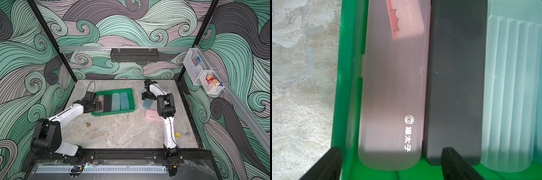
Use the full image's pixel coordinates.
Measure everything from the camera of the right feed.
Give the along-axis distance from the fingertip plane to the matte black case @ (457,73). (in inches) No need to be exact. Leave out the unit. 3
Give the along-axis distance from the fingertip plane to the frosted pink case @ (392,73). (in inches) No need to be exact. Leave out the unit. 3
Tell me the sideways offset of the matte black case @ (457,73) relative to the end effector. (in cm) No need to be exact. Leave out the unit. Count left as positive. -8
